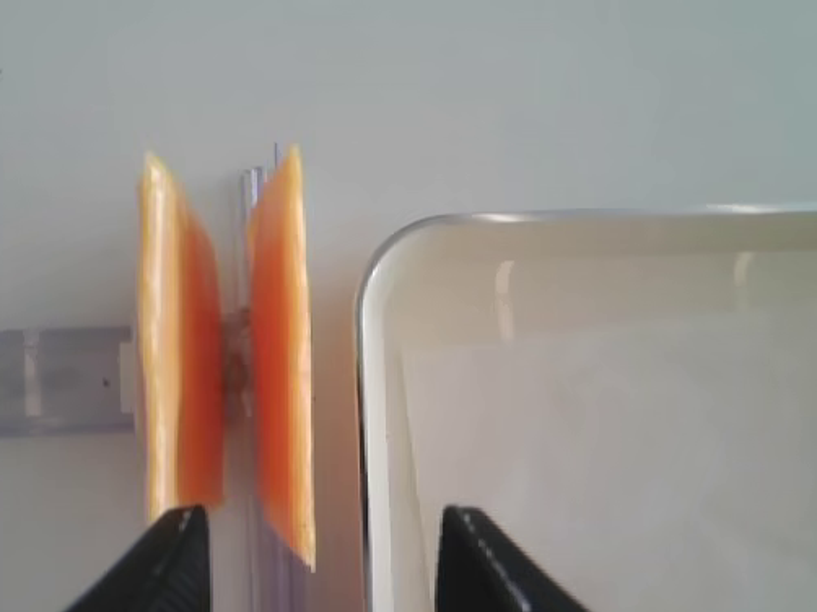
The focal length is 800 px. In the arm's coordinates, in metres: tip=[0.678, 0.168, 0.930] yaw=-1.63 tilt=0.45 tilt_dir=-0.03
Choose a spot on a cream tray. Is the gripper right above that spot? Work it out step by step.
Cream tray: at (381, 490)
Where the gripper would land: (322, 499)
Offset right in the picture ≈ 0.019 m
Offset up in the picture ≈ -0.006 m
Picture right, in the arm's axes = (cos(yaw), sin(yaw)) = (cos(-1.63), sin(-1.63)) = (-0.059, -0.998)
Picture up, in the arm's axes = (-sin(yaw), cos(yaw)) = (0.998, -0.059)
Move = offset right * picture right + offset up * picture up = 0.019 * (-0.059, -0.998) + (-0.006) * (0.998, -0.059) = (-0.007, -0.019) m
Target = tip + move = (0.678, 0.168) + (-0.007, -0.019) = (0.671, 0.149) m
Distance to move = sqrt((-0.007)^2 + (-0.019)^2) = 0.02025 m
Lined up (within 0.02 m)? 0.02025 >= 0.02, so no
